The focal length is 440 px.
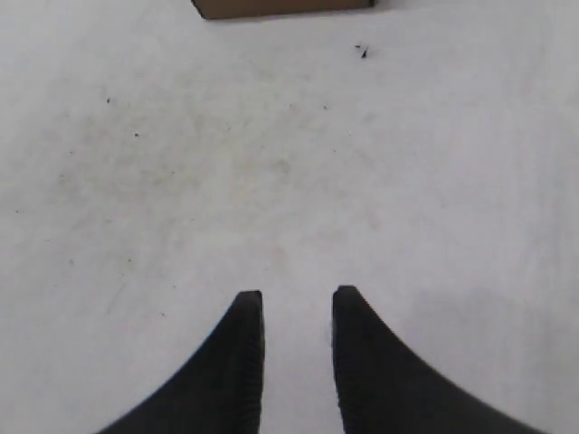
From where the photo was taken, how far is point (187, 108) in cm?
32.9

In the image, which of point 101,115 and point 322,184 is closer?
point 322,184

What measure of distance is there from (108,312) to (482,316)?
198 millimetres

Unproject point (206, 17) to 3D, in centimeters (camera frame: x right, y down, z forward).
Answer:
(-7.3, -15.6, 38.0)

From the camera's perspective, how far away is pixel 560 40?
0.255 m

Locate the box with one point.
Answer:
[281, 8]

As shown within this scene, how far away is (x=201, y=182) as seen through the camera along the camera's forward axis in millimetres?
286

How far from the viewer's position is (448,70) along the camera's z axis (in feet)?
0.884

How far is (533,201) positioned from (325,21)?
7.91 inches

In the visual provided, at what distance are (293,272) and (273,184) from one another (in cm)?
6.0

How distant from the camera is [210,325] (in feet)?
0.756

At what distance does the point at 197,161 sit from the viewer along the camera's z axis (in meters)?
0.297

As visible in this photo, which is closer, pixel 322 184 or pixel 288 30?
pixel 322 184

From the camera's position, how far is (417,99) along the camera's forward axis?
0.871 feet

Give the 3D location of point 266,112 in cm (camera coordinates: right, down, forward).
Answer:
(-1.8, -6.0, 30.0)

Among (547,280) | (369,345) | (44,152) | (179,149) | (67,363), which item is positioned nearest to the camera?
(369,345)

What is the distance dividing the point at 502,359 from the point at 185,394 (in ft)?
0.500

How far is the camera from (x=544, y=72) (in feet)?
0.810
